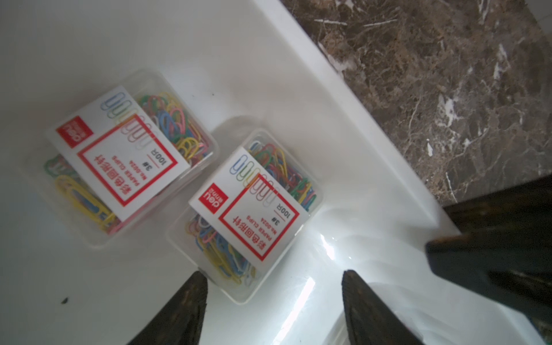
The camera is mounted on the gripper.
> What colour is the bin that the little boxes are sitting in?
The bin is white.
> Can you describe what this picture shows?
Two small clear boxes of colourful paper clips with red and white labels lie in a white bin, with dark gripper fingers at the edge of the view.
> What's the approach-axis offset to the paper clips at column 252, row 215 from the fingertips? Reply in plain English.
Along the tool axis, the paper clips at column 252, row 215 sits beyond the tool tip by 0.014 meters.
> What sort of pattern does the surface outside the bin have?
It has a mottled, marble-like pattern with pale veins and patches.
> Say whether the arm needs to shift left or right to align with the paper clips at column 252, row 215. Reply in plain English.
To grasp the paper clips at column 252, row 215, the jaws have to slide left.
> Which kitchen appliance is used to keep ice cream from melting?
A freezer
